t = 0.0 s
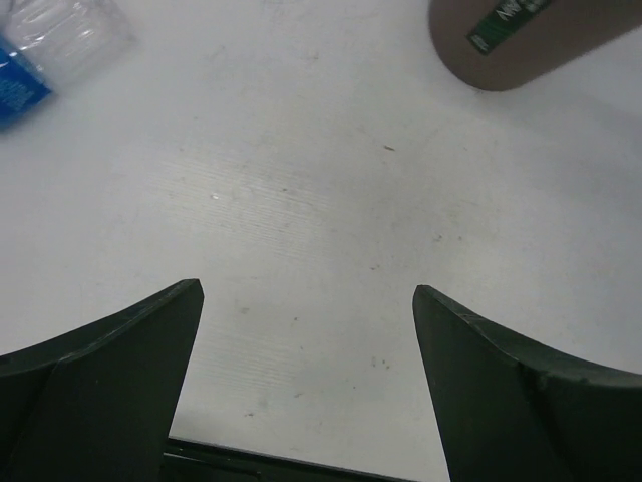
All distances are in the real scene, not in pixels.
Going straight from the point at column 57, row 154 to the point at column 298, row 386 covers thirty-three centimetres.
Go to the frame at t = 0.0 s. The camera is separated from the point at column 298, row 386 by forty-one centimetres.
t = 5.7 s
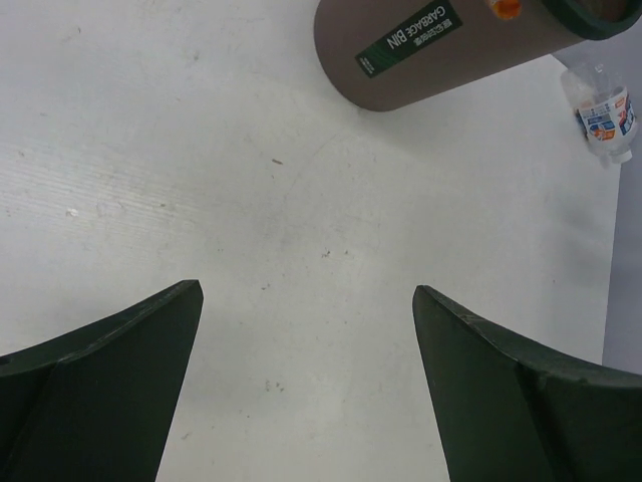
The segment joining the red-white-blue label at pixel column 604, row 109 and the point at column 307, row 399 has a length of sixty-seven centimetres.
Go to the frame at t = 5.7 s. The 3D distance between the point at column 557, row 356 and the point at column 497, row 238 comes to fifty-five centimetres.
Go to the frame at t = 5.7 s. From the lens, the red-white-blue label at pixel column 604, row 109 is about sixty-six centimetres away.
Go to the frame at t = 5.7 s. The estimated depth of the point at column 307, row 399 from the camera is forty-two centimetres.
